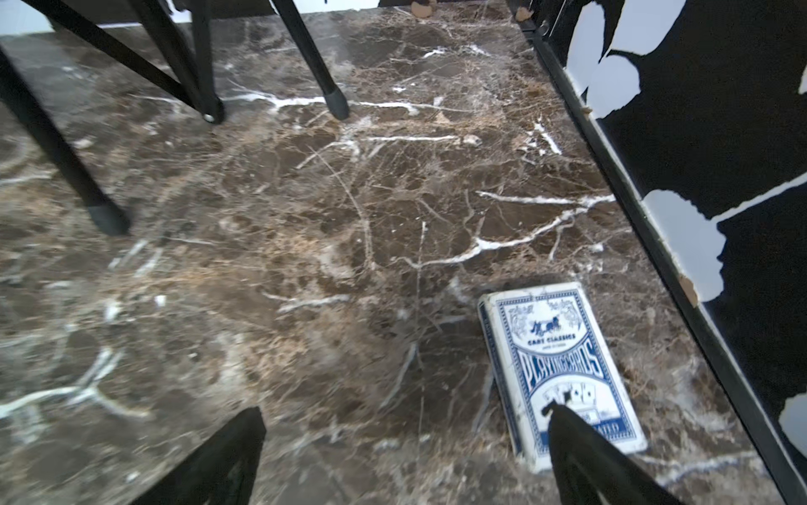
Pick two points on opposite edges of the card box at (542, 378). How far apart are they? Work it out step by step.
Physical size ≈ 7.2 cm
Edges: (499, 390), (613, 360)
Apparent size = √((613 - 499)² + (390 - 360)²) = 118 px
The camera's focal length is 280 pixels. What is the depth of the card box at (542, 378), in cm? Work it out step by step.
Depth = focal length × physical size / apparent size = 280 × 7.2 / 118 = 17.1 cm
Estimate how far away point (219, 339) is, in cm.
18.9
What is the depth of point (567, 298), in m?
0.188
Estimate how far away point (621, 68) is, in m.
0.306
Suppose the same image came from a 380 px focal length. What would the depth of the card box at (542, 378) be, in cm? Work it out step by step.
Depth = focal length × physical size / apparent size = 380 × 7.2 / 118 = 23.2 cm
